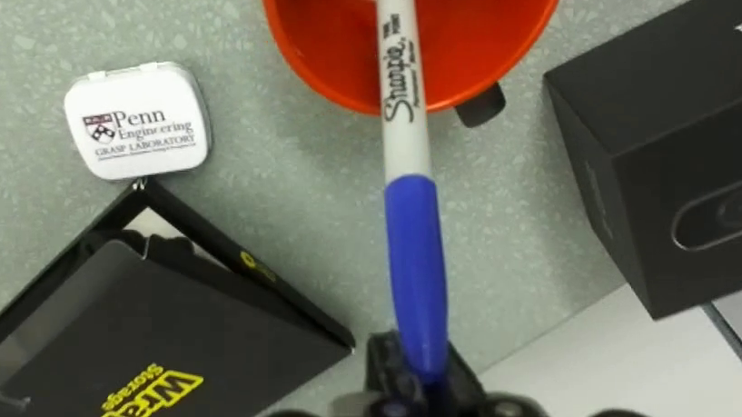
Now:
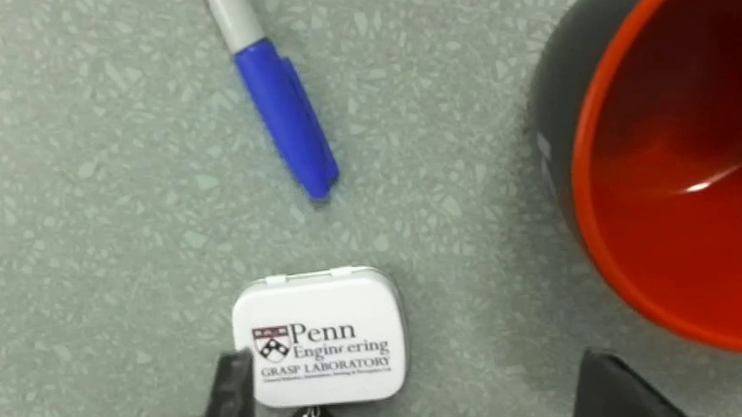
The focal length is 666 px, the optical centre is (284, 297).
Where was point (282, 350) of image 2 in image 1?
[110, 133]
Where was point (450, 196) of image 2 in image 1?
[229, 1]
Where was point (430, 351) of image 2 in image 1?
[227, 128]
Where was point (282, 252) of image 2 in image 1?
[100, 51]
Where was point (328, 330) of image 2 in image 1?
[143, 115]
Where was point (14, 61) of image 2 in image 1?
out of view
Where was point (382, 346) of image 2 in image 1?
[187, 126]
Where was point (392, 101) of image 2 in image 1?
out of view
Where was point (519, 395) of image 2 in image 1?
[297, 159]
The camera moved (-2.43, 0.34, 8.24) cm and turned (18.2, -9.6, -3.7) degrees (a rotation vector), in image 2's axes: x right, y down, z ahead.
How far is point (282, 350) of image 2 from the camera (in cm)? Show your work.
Match in image 1: (110, 133)
Lens distortion: small
Without the rotation = (110, 133) rotated by (-18.2, 9.6, 3.7) degrees = (233, 343)
Disparity in x = 233 - 282 = -49 px
Pixels from centre = 233 - 284 = -51 px
Depth = (focal length * move right - pixels from centre * move ahead) / disparity = (666 * (-2.43) - (-51) * 8.24) / (-49) = (-1618.38 - (-420.24)) / (-49) = -1198.14 / (-49) = 24.5 cm
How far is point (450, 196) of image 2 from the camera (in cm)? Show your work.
Match in image 1: (229, 1)
Lens distortion: small
Without the rotation = (229, 1) rotated by (-18.2, 9.6, 3.7) degrees = (353, 231)
Disparity in x = 353 - 450 = -97 px
Pixels from centre = 353 - 284 = 69 px
Depth = (focal length * move right - pixels from centre * move ahead) / disparity = (666 * (-2.43) - 69 * 8.24) / (-97) = (-1618.38 - 568.56) / (-97) = -2186.94 / (-97) = 22.5 cm
